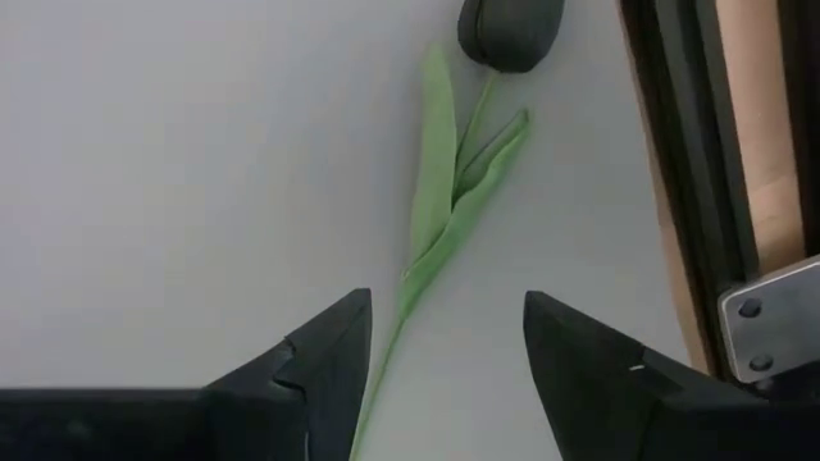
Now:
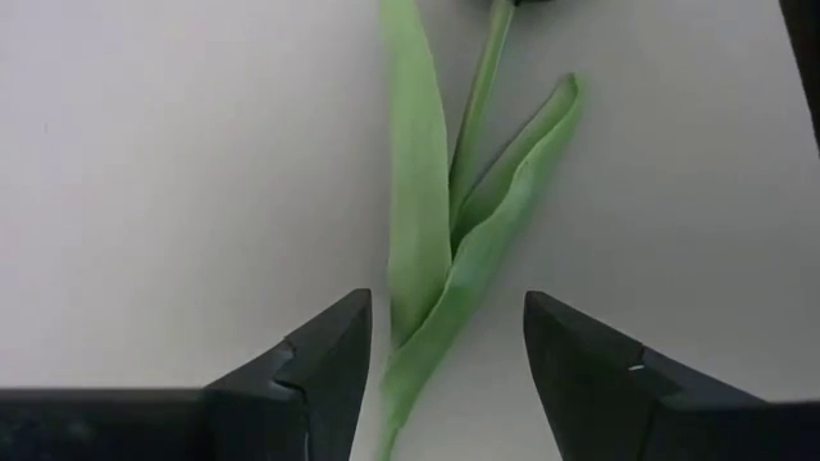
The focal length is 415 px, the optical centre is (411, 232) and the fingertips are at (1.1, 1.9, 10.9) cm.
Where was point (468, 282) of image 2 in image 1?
[458, 229]
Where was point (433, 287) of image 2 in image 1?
[438, 229]
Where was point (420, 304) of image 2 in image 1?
[429, 238]
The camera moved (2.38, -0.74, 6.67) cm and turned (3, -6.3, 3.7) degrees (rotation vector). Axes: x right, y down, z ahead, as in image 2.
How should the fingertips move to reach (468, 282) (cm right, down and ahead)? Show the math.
In image 1: (458, 229)
Lens distortion: small
With the camera's turn undone = (458, 229) rotated by (-3, 6.3, -3.7) degrees = (505, 246)
Parallax in x = 505 - 468 = 37 px
Pixels from centre = 505 - 411 = 94 px
Depth = (focal length × move right - pixels from centre × move ahead) / parallax = (415 × 2.38 - 94 × 6.67) / 37 = (987.7 - 626.98) / 37 = 360.72 / 37 = 9.7 cm
Right of the camera = (x - centre x) × depth / focal length = (468 - 411) × 9.7 / 415 = 1.3 cm
Down from the camera = (y - centre y) × depth / focal length = (282 - 232) × 9.7 / 415 = 1.2 cm
Offset = (right, down, depth) - fingertips = (1.3, 1.2, 9.7) - (1.1, 1.9, 10.9) = (0.2, -0.7, -1.2) cm
Between the fingers? maybe
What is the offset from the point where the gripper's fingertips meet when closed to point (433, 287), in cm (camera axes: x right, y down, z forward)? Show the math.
In image 1: (438, 229)
Lens distortion: small
With the camera's turn undone = (438, 229) rotated by (-3, 6.3, -3.7) degrees = (485, 248)
Parallax in x = 485 - 433 = 52 px
Pixels from centre = 485 - 411 = 74 px
Depth = (focal length × move right - pixels from centre × move ahead) / parallax = (415 × 2.38 - 74 × 6.67) / 52 = (987.7 - 493.58) / 52 = 494.12 / 52 = 9.5 cm
Right of the camera = (x - centre x) × depth / focal length = (433 - 411) × 9.5 / 415 = 0.5 cm
Down from the camera = (y - centre y) × depth / focal length = (287 - 232) × 9.5 / 415 = 1.3 cm
Offset = (right, down, depth) - fingertips = (0.5, 1.3, 9.5) - (1.1, 1.9, 10.9) = (-0.6, -0.6, -1.4) cm
Between the fingers? maybe
